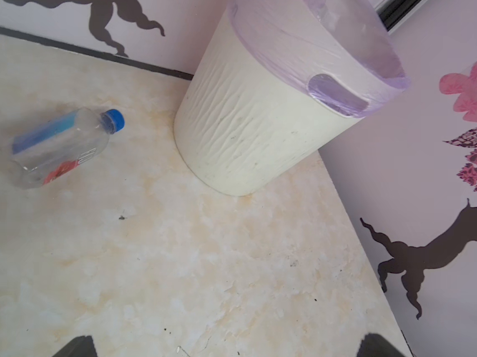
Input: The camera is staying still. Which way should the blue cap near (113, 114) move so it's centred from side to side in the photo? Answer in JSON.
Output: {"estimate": "right"}
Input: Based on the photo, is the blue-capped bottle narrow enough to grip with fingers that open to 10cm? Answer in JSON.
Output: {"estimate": true}
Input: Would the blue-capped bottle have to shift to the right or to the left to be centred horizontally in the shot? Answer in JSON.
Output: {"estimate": "right"}
